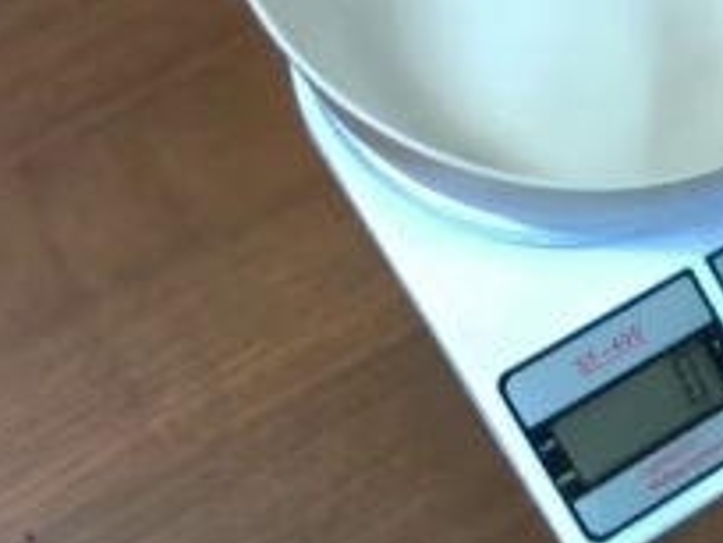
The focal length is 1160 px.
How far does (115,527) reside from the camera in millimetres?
345

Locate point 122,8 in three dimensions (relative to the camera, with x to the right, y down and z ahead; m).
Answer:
(-0.069, -0.079, 0.396)

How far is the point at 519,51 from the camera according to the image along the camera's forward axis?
34.2 centimetres

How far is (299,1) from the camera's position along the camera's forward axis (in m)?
0.308

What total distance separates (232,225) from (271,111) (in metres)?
0.039

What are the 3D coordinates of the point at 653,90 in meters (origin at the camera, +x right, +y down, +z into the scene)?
(0.085, -0.054, 0.335)

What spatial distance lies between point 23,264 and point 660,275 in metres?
0.185

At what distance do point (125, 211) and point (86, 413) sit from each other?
62mm

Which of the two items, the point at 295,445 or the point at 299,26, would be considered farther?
the point at 295,445

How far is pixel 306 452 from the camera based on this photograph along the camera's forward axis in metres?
0.347

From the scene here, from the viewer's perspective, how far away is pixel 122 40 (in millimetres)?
392

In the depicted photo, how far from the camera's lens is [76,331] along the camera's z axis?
36.4 cm

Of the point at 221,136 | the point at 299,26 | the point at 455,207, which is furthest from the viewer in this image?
the point at 221,136

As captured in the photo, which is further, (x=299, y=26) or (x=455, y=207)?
(x=455, y=207)

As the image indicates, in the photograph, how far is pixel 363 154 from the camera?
33.9cm

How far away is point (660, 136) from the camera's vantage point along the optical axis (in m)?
0.331

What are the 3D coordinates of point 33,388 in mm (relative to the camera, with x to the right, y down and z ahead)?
(-90, 35, 359)

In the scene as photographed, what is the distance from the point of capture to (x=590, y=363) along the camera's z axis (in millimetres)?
326

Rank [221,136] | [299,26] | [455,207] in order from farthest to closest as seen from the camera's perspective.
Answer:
[221,136]
[455,207]
[299,26]

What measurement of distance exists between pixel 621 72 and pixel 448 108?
5.2 cm

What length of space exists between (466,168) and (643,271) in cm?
9.7

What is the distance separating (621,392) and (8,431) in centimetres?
17.3
